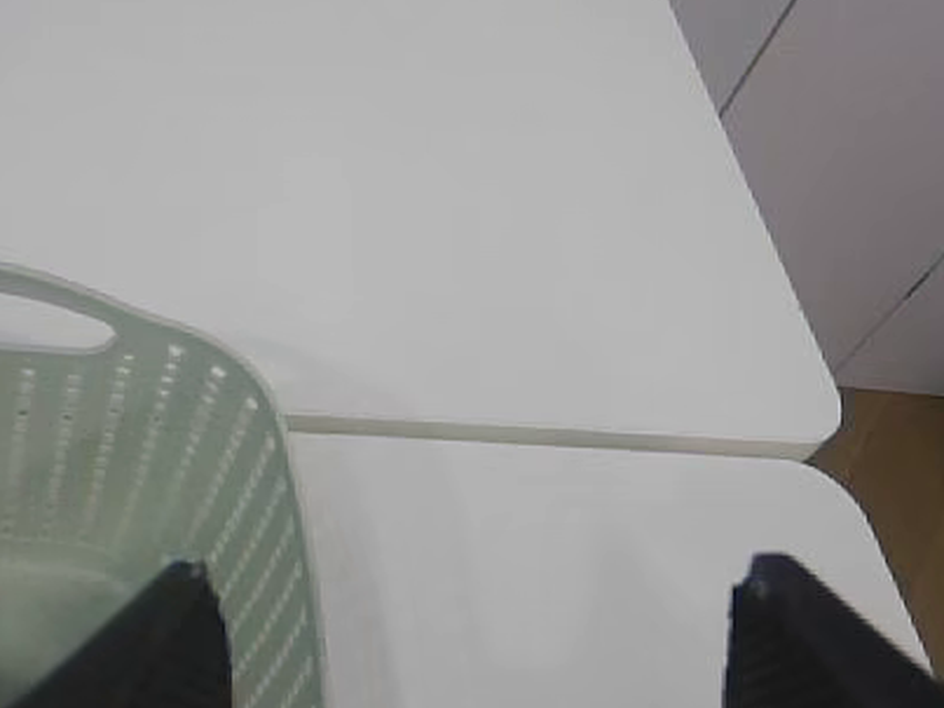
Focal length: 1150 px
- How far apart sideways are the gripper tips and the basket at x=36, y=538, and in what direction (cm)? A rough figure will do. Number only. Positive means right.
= -12
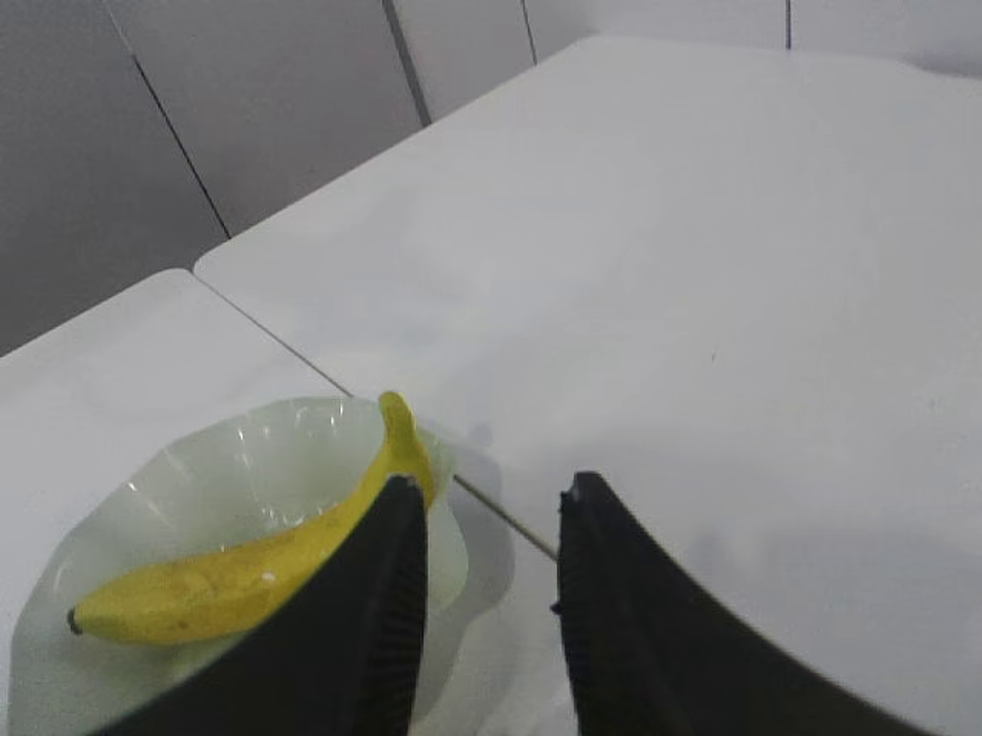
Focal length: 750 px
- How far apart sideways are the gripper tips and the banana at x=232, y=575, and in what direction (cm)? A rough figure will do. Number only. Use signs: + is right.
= -13
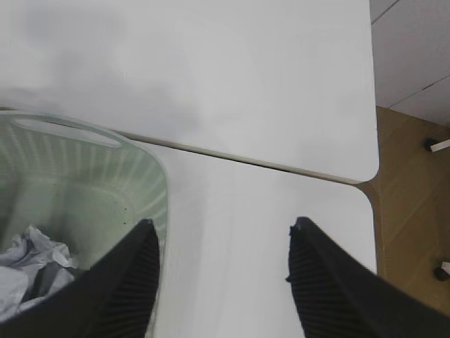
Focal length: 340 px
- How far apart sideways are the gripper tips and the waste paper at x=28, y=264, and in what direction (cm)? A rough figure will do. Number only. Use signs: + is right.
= -13
